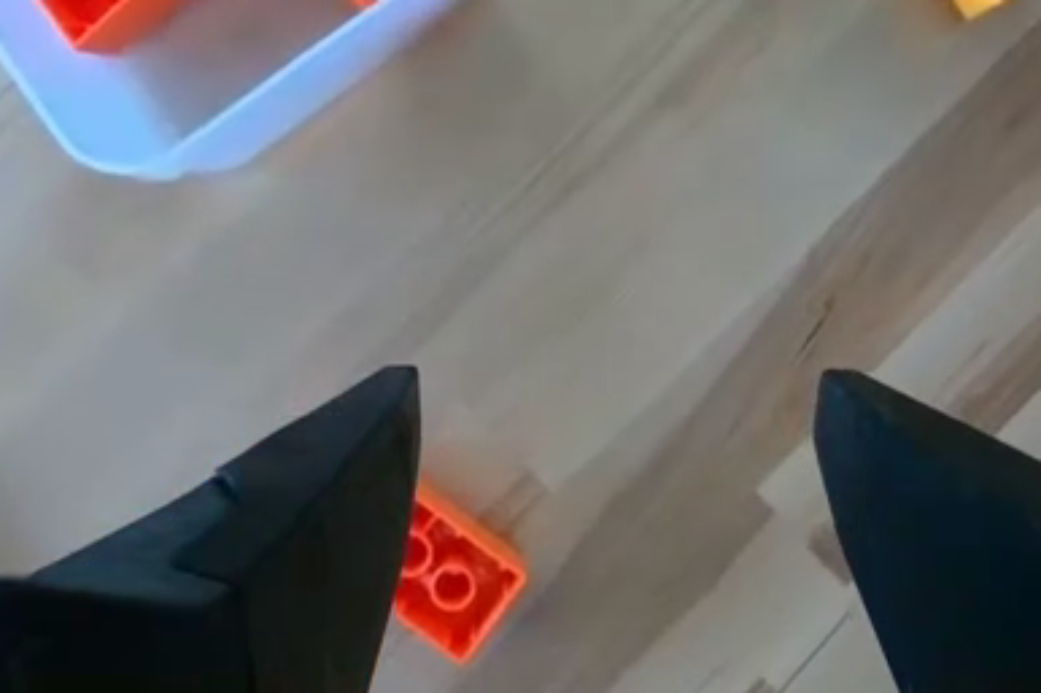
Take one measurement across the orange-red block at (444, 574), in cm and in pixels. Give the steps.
Real size ≈ 3.6 cm
Endpoints: (406, 627), (480, 524)
Size in pixels = √((480 − 406)² + (627 − 524)²) = 127 px
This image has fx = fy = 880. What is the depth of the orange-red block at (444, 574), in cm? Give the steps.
Depth = focal length × real size ÷ size in pixels = 880 × 3.6 ÷ 127 = 24.9 cm
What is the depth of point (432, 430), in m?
0.275
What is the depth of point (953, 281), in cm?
28.7
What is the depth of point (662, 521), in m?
0.278
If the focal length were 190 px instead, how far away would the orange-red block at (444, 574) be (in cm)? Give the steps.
Depth = focal length × real size ÷ size in pixels = 190 × 3.6 ÷ 127 = 5.4 cm
